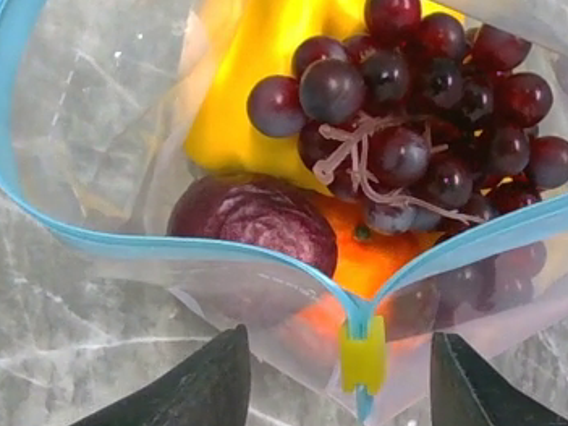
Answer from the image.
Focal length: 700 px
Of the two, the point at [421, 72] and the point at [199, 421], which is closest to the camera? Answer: The closer one is the point at [199, 421].
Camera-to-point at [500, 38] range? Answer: Depth: 10.0 inches.
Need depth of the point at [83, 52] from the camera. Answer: Around 12.7 inches.
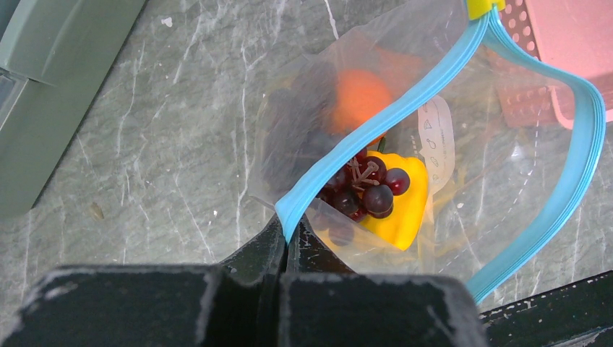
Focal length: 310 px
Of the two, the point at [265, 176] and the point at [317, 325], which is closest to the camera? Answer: The closer one is the point at [317, 325].
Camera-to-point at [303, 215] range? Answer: Depth: 4.5 inches.
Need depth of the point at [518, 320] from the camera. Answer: Around 14.8 inches.
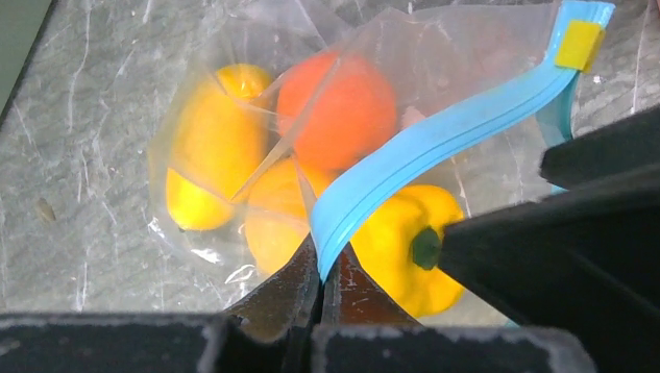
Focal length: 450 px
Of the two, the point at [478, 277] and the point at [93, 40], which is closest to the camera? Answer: The closer one is the point at [478, 277].
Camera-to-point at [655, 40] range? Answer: Depth: 12.3 inches.
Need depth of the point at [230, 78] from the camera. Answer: Around 12.5 inches.
